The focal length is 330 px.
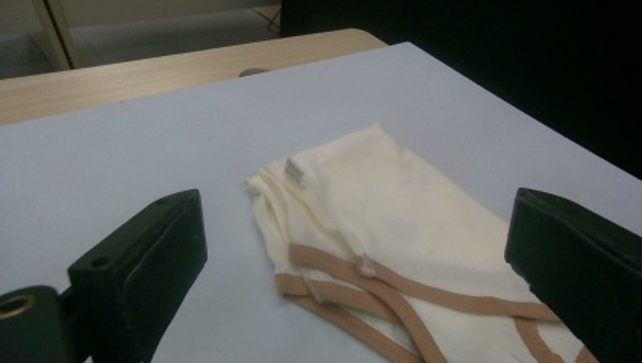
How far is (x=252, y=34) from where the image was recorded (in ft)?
6.01

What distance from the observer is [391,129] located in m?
0.33

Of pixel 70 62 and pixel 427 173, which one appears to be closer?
pixel 427 173

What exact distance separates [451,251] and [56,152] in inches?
11.37

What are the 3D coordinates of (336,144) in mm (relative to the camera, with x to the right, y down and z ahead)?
(13, -30, 268)

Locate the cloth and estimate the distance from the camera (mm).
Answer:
(379,210), 242 mm

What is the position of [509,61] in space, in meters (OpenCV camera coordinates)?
(0.466, -0.299, 0.807)

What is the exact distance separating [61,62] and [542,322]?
1.52m

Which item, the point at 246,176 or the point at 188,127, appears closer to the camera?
the point at 246,176

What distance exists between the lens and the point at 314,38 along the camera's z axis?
488mm

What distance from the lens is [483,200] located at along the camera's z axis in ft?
0.93

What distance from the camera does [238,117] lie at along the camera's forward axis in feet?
0.97

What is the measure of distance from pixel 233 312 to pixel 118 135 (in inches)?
6.69

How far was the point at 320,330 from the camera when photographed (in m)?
0.18

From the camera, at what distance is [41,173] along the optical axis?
0.715ft

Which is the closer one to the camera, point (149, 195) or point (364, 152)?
point (149, 195)

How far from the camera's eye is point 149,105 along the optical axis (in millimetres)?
285

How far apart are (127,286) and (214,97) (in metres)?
0.28
